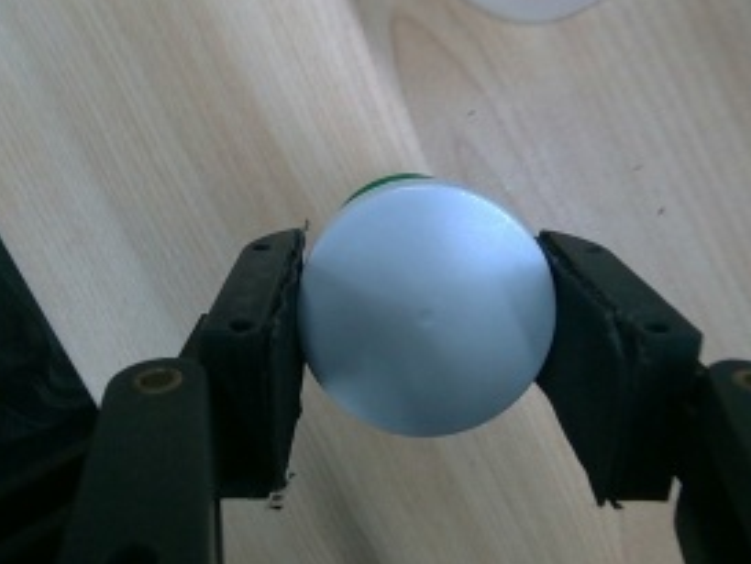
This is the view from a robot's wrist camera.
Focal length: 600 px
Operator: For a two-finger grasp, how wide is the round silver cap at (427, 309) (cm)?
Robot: 3.7 centimetres
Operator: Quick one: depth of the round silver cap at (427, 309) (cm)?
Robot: 8.4 centimetres
